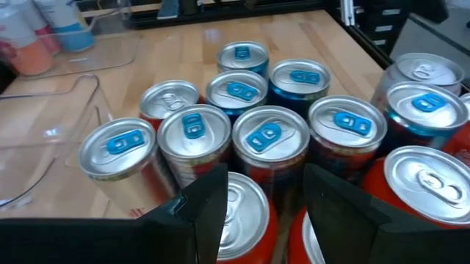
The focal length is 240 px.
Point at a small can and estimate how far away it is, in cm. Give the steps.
Pixel: (299, 81)
Endpoints: (271, 73), (325, 96)
Apparent size = √((325 − 271)² + (96 − 73)²) = 59 px
Actual size ≈ 4.9 cm
Distance = focal length × actual size ÷ apparent size = 240 × 4.9 ÷ 59 = 19.9 cm
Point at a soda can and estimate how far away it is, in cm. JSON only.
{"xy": [123, 164], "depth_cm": 15.2}
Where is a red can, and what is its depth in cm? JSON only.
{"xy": [418, 179], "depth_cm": 14.9}
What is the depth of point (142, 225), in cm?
3.6
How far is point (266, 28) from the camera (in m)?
0.56
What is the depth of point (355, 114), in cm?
17.4
